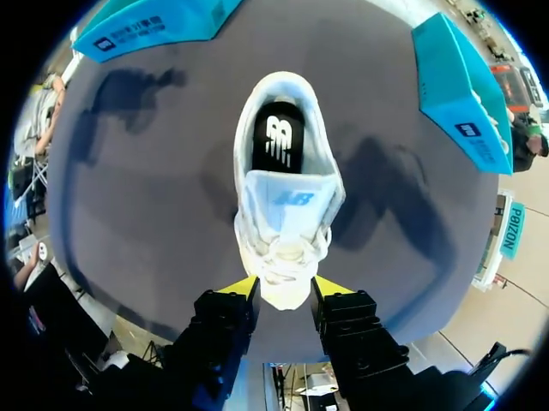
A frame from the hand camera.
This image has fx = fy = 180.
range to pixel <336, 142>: 10 inches.
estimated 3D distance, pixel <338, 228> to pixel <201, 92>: 12 inches.
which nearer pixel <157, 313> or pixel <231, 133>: Pixel <231, 133>.
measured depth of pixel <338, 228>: 11 inches.
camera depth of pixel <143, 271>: 10 inches.
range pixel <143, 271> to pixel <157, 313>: 4 inches.
